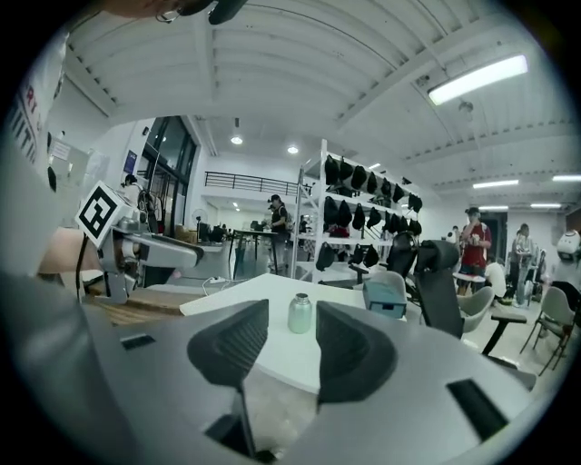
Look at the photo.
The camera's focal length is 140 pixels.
Check: the spot at pixel (227, 133) nearer than 900 centimetres to camera?
A. Yes B. No
-> A. Yes
Check: the spot at pixel (330, 169) nearer than 160 centimetres to camera?
A. Yes B. No
-> A. Yes
Check: the spot at pixel (229, 222) nearer than 340 centimetres to camera?
A. Yes B. No
-> B. No
Check: the spot at pixel (356, 280) nearer than 100 centimetres to camera?
A. No B. Yes
-> A. No
Check: the spot at pixel (288, 121) nearer than 440 centimetres to camera?
A. Yes B. No
-> A. Yes
Check: the spot at pixel (386, 143) nearer than 500 centimetres to camera?
A. No B. Yes
-> B. Yes
